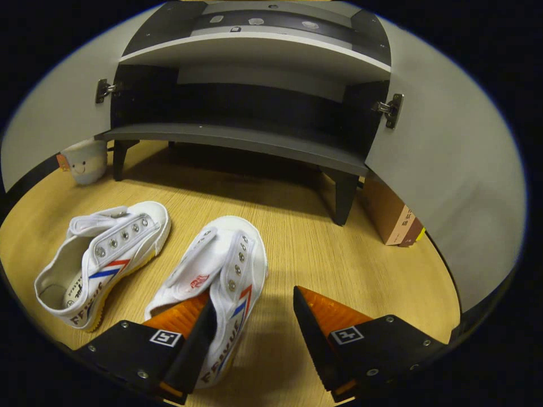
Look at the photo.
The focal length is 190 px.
**Question:** What depth would a depth sensor at the camera report for the cardboard box near (391, 215)?
**Answer:** 280 millimetres

**Question:** How far away from the viewer does the spot at (283, 177) sit?
**Answer:** 427 millimetres

**Question:** which is nearer, the spot at (146, 198) or the spot at (376, 320)
**Answer:** the spot at (376, 320)

**Question:** the spot at (382, 299) vs the spot at (359, 122), which is further away
**Answer:** the spot at (359, 122)

**Question:** What's the camera depth reading for the spot at (157, 215)?
**Answer:** 192 millimetres

**Question:** Find the depth of the spot at (267, 93).
**Answer:** 414 millimetres

**Question:** Give an estimate of the distance between the cardboard box near (391, 215) and the spot at (146, 198).
**Answer:** 444 millimetres

